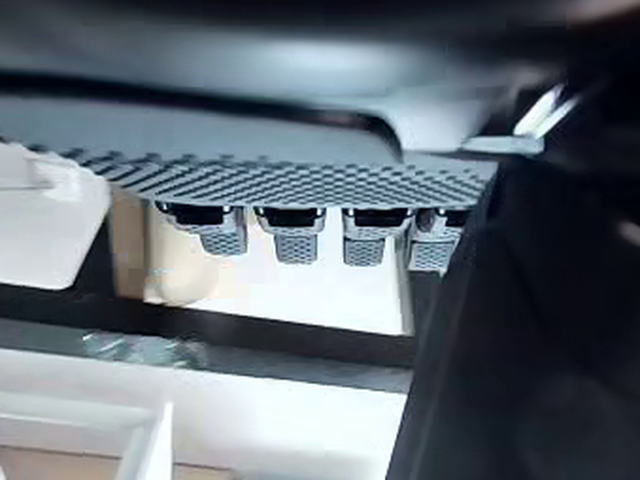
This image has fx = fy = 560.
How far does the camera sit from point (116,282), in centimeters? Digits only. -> 27.8
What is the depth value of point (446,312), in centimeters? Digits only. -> 6.1
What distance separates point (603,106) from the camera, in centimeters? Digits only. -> 4.9
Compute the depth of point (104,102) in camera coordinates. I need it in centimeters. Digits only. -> 5.4
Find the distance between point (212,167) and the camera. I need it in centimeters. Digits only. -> 6.9
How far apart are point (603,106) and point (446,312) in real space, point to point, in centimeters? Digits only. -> 2.5
